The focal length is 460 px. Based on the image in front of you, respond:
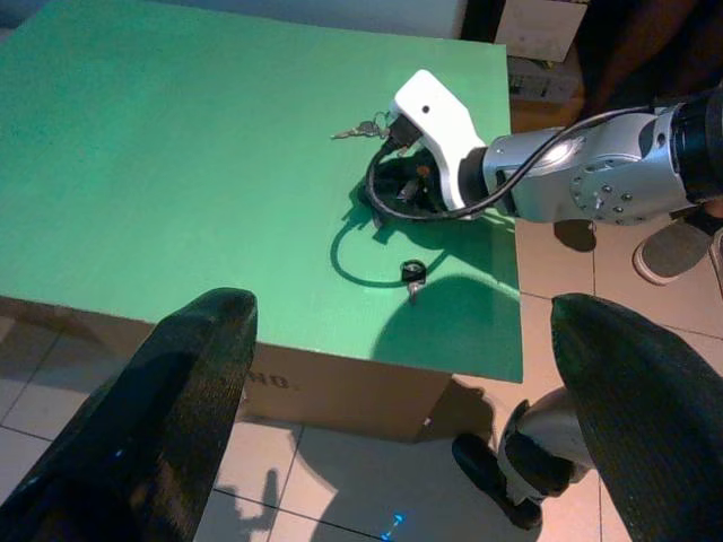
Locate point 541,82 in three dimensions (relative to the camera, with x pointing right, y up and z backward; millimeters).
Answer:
(386, 437, -1002)

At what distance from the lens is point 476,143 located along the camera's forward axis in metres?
0.34

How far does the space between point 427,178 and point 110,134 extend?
32.9cm

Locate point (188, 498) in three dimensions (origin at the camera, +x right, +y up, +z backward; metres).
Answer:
(-0.027, -0.033, -0.069)

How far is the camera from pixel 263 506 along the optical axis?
2.508 ft

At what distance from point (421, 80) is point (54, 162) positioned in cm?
35.5

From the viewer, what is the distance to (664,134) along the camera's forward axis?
0.797 ft

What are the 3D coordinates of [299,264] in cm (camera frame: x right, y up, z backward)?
(-5.7, 1.2, -38.6)

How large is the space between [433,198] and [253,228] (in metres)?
0.16

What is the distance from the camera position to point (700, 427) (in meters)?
0.06

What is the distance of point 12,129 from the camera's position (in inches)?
17.59

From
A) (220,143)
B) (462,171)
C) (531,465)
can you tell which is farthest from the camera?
(531,465)

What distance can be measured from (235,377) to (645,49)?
1.14 meters

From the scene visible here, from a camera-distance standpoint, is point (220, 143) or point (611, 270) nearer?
point (220, 143)

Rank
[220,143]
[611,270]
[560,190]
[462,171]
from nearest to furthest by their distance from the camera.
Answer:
[560,190] < [462,171] < [220,143] < [611,270]

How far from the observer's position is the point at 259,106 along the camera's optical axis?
0.49 m

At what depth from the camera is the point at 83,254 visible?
37.3 centimetres

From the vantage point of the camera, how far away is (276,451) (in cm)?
80.6

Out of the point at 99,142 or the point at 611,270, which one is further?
the point at 611,270

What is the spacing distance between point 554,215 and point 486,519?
662 millimetres

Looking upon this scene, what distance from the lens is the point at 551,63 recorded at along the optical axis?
1011 millimetres

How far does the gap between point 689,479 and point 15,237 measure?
46.8 cm
